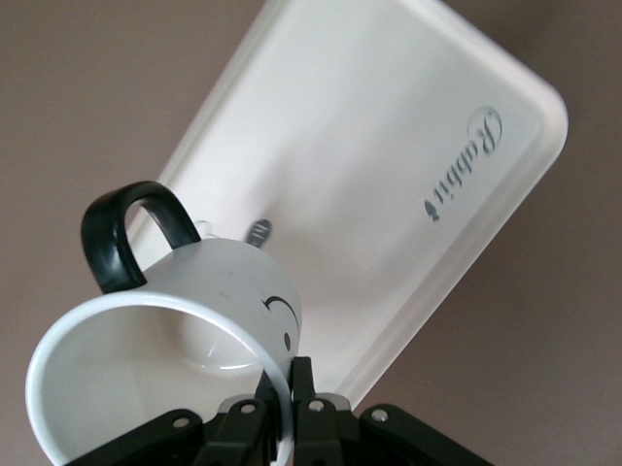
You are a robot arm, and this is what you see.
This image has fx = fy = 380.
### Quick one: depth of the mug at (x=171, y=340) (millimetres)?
200 millimetres.

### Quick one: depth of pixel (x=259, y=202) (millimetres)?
284 millimetres.

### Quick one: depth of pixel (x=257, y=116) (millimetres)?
274 millimetres.

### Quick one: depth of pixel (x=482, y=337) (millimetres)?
295 millimetres.

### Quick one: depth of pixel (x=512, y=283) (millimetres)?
287 millimetres.

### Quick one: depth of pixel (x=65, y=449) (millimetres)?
137 millimetres.

